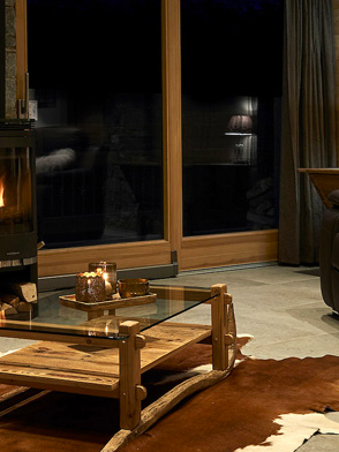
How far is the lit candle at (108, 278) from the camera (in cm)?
322.7
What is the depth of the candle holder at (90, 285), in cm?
317.8
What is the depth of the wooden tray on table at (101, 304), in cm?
316.6
